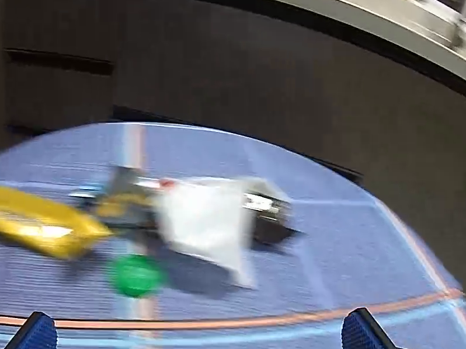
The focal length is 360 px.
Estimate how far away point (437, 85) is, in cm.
67.4
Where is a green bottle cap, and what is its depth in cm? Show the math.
Pixel: (134, 274)
Edge pixels: (111, 286), (157, 266)
Span in the image = sqrt((157 - 111)**2 + (286 - 266)**2) = 50 px
Actual span ~ 3.8 cm
Distance from the camera = focal length * actual span / span in the image = 360 * 3.8 / 50 = 27.4 cm
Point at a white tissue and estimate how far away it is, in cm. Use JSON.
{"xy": [205, 223], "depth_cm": 26.5}
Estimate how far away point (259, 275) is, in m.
0.293
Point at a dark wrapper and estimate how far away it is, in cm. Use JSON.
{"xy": [270, 215], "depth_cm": 31.2}
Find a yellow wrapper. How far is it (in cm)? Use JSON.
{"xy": [36, 226], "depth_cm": 25.5}
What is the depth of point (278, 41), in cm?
70.9
